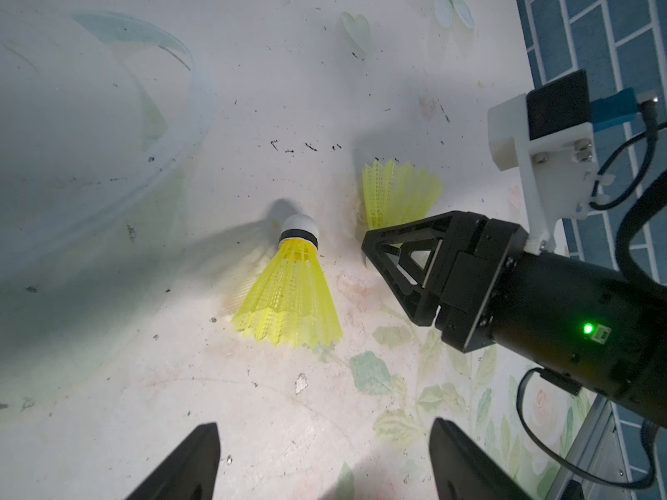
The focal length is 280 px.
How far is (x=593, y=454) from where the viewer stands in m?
0.462

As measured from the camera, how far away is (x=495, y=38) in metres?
0.422

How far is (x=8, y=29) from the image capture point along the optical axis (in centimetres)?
13.4

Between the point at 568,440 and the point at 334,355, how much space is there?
1.521 ft

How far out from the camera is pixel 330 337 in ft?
0.686

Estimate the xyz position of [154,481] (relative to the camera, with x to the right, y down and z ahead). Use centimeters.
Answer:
(-4.3, 5.2, 6.2)

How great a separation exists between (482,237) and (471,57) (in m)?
0.344

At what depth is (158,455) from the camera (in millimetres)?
141

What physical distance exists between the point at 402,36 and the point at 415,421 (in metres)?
0.355

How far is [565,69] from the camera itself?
0.472 metres

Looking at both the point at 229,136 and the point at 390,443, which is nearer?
the point at 229,136

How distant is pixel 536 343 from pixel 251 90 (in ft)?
0.724

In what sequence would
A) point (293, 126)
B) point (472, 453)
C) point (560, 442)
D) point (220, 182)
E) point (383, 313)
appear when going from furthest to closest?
1. point (560, 442)
2. point (383, 313)
3. point (293, 126)
4. point (220, 182)
5. point (472, 453)

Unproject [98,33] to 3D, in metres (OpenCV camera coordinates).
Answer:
(-0.127, -0.110, 0.154)

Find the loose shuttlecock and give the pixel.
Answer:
(292, 298)

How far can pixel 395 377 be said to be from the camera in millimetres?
242

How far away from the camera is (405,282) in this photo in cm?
17.6

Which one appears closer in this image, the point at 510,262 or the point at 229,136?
the point at 510,262
